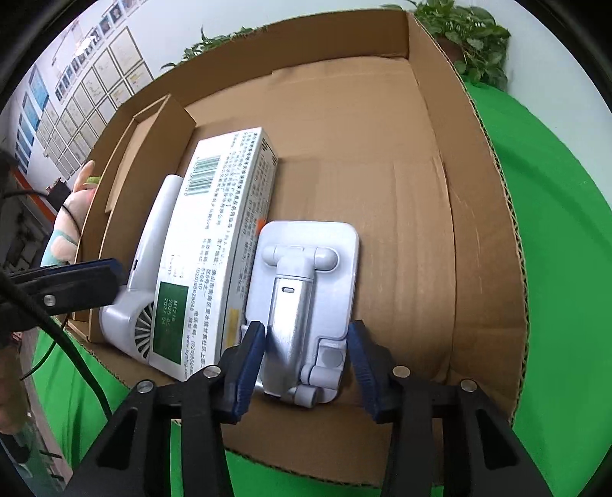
### Tell which is farther away: the white handheld fan at (149, 267) or the cardboard box at (486, 213). Tell me briefly.
Probably the white handheld fan.

### closest to cam between the phone stand at (306, 301) and the spot at pixel (319, 213)? Answer in a sentence.
Pretty sure it's the phone stand at (306, 301).

### Estimate depth: the spot at pixel (406, 451). Measure in cm. Tell me briefly.
Close to 4.3 cm.

### How do the spot at pixel (326, 65) and the white medicine carton at (217, 244) compare, which is closer to the camera? Answer in a sentence.
The white medicine carton at (217, 244) is closer.

### Would you say the spot at pixel (133, 189) or the spot at pixel (472, 174) is farther from the camera? Answer in a sentence.
My answer is the spot at pixel (133, 189).

### I want to know how far the spot at pixel (250, 356) is from the camera. Measure in cm. Answer in a sentence.
That's 9.4 cm.

### How far into the scene is the spot at pixel (207, 299), counting from the camera (cm)? Answer in a sentence.
The depth is 13.5 cm.

